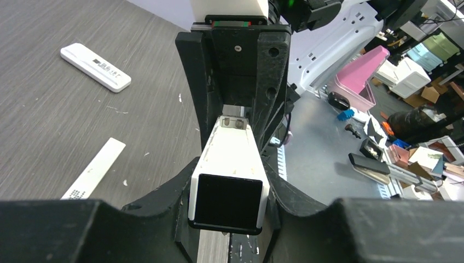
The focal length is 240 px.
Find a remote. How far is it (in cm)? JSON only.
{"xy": [77, 55], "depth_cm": 45.4}
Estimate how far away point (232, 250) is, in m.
0.393
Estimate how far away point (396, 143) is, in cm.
259.1
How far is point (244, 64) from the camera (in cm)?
20.1
